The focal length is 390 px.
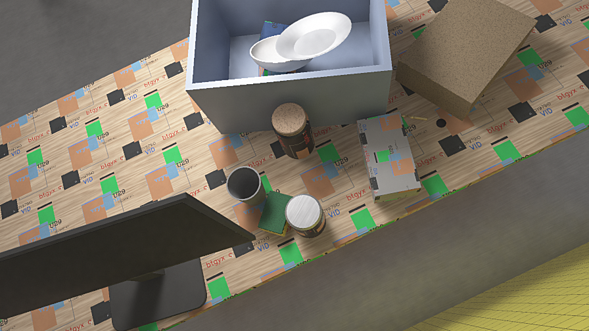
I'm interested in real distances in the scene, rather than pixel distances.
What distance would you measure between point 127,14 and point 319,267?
5.156ft

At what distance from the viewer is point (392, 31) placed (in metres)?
1.00

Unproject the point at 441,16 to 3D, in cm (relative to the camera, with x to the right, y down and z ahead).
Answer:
(33.5, -34.1, 89.3)

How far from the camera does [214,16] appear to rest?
3.098 feet

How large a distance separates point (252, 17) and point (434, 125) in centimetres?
52.3

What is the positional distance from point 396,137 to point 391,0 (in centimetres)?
42.2

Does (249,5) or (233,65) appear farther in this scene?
(233,65)

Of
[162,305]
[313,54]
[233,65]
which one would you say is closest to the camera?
[313,54]

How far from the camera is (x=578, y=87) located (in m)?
0.88

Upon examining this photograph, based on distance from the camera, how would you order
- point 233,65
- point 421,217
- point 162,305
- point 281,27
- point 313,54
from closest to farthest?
point 313,54 → point 162,305 → point 281,27 → point 233,65 → point 421,217

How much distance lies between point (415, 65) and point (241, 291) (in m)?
0.62

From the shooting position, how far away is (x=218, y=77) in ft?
3.09

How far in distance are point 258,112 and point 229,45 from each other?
0.943 ft

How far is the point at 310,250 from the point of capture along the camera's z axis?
85.3 centimetres

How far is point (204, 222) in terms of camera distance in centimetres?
56.0

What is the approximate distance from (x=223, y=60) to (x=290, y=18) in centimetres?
20.0

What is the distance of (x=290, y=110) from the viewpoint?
2.637ft

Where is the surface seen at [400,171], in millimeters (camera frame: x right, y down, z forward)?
(221, 12, 816)

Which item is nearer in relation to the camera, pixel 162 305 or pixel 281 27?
pixel 162 305

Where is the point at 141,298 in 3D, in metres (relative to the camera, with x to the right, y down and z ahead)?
(-0.339, 0.294, 0.865)

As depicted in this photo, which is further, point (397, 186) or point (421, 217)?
point (421, 217)

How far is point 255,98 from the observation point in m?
0.81

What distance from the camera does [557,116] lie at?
34.04 inches
